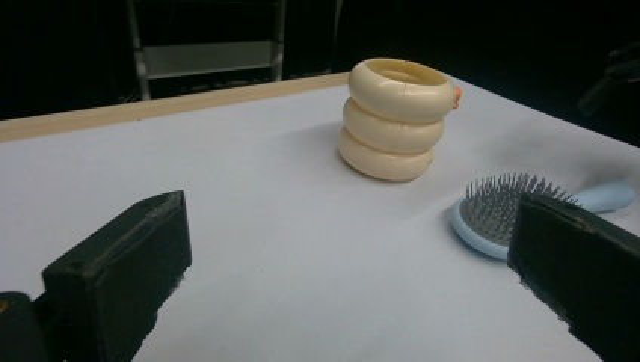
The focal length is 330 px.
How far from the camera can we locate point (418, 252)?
260 millimetres

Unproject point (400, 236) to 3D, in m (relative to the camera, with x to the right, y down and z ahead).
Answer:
(0.067, 0.046, 0.273)

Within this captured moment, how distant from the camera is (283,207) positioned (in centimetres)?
28.2

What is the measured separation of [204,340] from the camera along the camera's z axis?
18.2 cm

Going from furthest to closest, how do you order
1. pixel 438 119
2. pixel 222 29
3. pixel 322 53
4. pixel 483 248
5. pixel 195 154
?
pixel 322 53 → pixel 222 29 → pixel 195 154 → pixel 438 119 → pixel 483 248

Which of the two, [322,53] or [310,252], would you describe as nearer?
[310,252]

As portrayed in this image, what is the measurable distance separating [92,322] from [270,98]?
1.417ft

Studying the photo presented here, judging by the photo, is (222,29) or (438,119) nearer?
(438,119)

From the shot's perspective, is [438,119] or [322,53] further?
[322,53]

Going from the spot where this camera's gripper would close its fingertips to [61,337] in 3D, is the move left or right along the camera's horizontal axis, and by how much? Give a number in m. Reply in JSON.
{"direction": "left", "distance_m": 0.051}

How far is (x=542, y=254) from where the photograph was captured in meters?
0.08

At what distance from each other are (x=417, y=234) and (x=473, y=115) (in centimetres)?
32.4

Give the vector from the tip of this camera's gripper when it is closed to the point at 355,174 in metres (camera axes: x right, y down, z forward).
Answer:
(0.027, -0.015, 0.225)

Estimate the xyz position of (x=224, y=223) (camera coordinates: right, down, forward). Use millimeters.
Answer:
(-75, 34, 257)

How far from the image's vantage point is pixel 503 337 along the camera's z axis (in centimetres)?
20.9

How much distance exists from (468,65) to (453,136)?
2.725 feet

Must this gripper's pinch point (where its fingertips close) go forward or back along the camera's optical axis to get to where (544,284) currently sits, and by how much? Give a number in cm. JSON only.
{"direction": "back", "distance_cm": 3.7}

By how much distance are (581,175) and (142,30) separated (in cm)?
164.3

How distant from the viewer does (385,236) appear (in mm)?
271

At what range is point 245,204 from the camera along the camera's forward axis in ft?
0.91

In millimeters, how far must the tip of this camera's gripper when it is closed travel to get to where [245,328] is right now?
123

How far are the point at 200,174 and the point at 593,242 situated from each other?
0.959 ft

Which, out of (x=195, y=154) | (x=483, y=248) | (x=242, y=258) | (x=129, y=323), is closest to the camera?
(x=129, y=323)

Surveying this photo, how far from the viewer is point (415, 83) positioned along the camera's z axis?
0.33 meters

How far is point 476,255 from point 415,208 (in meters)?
0.07

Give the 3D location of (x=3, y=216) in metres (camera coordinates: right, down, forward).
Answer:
(-0.228, 0.025, 0.235)

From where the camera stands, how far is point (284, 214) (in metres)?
0.27
